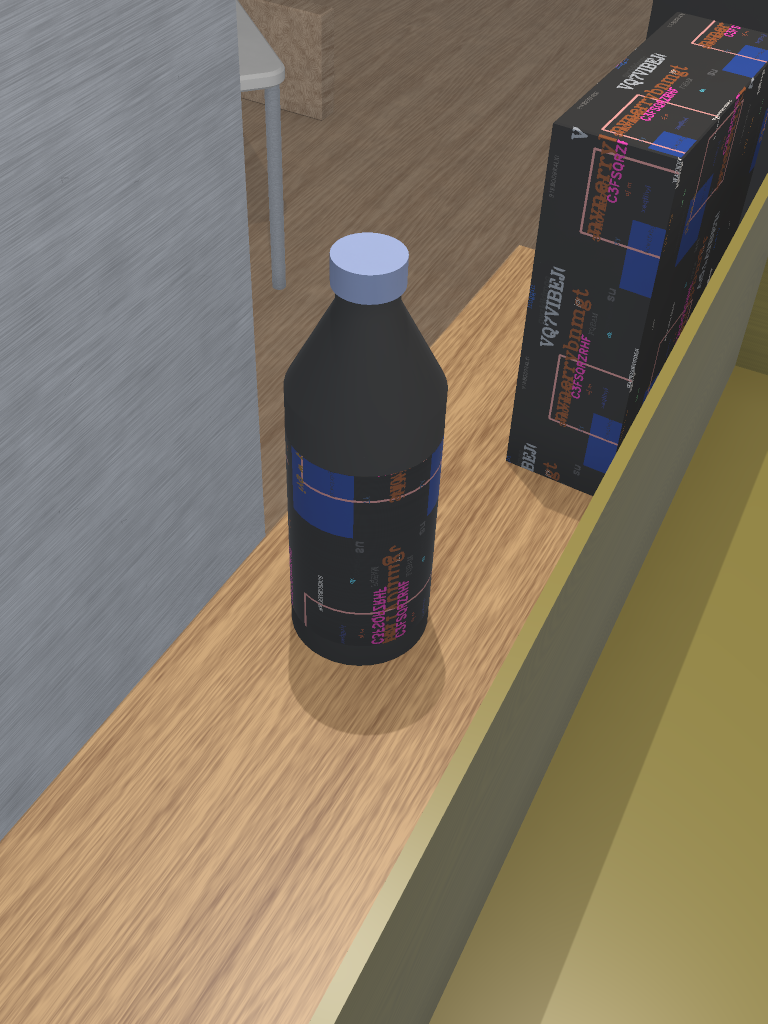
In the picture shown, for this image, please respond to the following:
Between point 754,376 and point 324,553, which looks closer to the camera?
point 324,553

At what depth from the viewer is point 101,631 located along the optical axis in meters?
0.993

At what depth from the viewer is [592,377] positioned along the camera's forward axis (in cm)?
60.4

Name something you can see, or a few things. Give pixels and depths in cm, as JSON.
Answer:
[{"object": "box", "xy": [632, 236], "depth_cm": 54.3}]

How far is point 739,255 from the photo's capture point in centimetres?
53.3

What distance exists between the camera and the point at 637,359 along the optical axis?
0.584 m

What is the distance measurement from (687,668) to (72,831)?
11.53 inches

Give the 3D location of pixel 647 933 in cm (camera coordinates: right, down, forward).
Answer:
(10.5, 16.8, 46.8)

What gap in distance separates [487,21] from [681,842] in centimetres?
335.5

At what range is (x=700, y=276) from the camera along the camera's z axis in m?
0.642

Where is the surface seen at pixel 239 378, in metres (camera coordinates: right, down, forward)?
(-0.130, -0.120, 1.053)

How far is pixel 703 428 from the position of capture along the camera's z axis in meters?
0.679

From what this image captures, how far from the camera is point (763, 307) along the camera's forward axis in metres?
0.707

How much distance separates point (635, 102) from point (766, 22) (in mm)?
481

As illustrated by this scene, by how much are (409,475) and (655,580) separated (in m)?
0.185

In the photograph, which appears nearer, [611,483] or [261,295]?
[611,483]

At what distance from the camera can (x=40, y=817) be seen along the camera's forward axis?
0.500 metres

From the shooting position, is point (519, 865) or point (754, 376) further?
point (754, 376)
